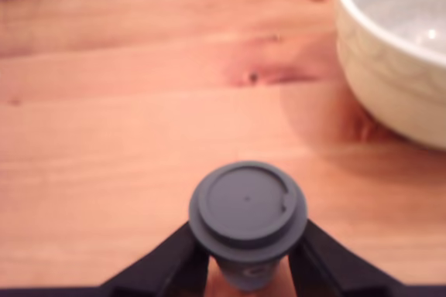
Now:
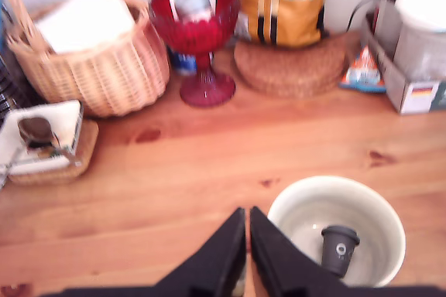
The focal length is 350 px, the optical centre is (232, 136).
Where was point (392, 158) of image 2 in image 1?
out of view
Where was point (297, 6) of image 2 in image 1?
out of view
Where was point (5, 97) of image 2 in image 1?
out of view
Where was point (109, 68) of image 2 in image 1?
out of view
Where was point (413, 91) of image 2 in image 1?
out of view
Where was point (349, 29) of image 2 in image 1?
out of view
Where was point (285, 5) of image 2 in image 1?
out of view
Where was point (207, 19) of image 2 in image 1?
out of view
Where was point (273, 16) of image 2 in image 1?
out of view
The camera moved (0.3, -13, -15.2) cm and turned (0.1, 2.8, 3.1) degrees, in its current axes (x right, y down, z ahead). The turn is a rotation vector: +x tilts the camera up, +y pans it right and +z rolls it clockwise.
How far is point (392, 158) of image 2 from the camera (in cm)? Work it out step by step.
Same point in image 1: out of view, so can't triangulate
Depth: about 44.3 cm
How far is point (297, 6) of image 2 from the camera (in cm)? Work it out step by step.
Same point in image 1: out of view, so can't triangulate
Depth: about 50.8 cm
